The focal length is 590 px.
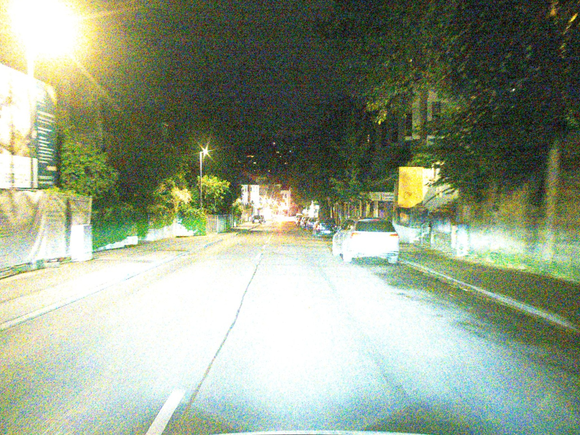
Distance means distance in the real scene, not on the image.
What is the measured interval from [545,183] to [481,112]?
2712 mm

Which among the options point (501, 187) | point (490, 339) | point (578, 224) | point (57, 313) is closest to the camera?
point (490, 339)

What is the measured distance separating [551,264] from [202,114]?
43.1 m

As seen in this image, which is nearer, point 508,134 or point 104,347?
point 104,347

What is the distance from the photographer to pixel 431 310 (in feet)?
31.6

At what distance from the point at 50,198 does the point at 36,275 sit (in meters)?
2.95

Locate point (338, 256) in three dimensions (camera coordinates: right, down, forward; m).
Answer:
(1.82, 1.38, 22.07)

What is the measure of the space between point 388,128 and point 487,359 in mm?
52297

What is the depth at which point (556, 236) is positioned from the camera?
44.5 ft

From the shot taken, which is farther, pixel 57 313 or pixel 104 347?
pixel 57 313

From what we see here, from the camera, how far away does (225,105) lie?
51.5 metres

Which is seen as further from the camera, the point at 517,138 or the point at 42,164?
the point at 42,164

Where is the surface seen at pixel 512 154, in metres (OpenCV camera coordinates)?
(5.77, -1.56, 15.10)

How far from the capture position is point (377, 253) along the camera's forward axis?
18785 mm

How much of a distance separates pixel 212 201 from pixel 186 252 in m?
25.2

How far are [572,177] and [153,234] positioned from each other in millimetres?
24773

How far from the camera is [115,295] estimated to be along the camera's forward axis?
11.6 metres

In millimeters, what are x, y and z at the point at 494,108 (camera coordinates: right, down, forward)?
(5310, -2686, 15113)

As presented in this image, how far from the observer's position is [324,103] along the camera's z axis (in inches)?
2021

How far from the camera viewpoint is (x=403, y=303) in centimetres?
1030

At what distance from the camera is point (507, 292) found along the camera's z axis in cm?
1129

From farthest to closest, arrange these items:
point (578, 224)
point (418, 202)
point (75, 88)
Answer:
1. point (75, 88)
2. point (418, 202)
3. point (578, 224)

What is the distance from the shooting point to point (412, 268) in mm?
17184
